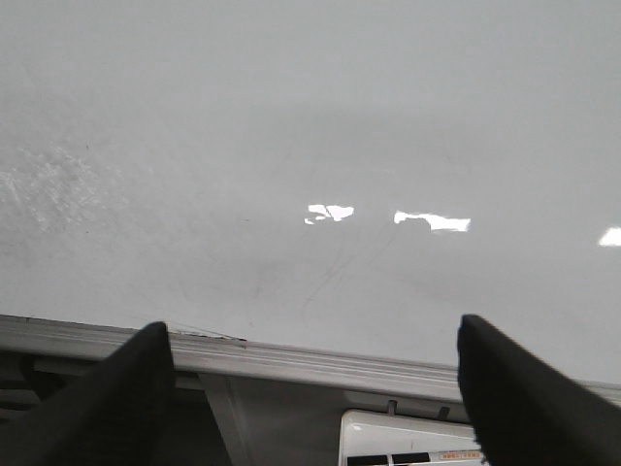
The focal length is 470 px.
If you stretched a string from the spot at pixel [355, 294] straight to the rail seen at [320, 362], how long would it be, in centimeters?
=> 4.3 centimeters
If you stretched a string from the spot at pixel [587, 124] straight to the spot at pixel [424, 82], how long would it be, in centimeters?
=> 8.1 centimeters
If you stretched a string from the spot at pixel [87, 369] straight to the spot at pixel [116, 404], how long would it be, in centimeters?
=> 36.6 centimeters
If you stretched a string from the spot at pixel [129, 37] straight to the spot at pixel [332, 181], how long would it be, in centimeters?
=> 13.4 centimeters
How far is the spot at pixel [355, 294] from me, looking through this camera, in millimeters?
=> 258 millimeters
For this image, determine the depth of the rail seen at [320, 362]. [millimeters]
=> 264 millimeters
